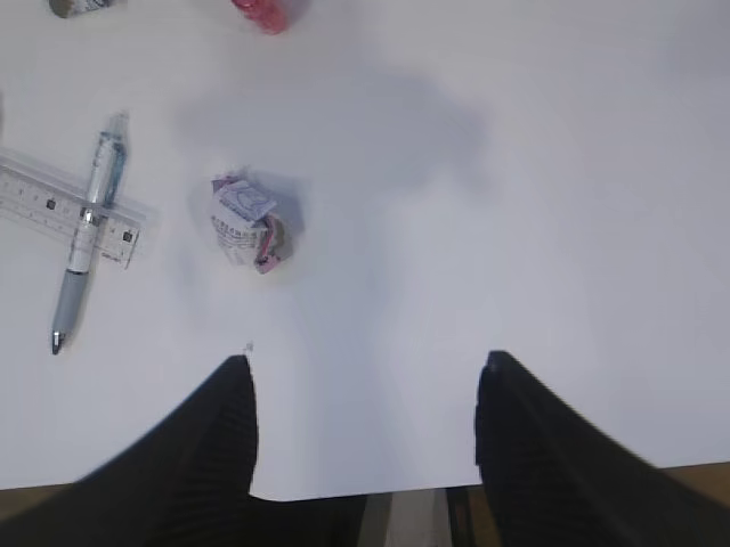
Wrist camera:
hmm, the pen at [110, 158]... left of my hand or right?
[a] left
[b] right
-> a
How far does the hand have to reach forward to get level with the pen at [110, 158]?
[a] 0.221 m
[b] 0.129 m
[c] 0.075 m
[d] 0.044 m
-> a
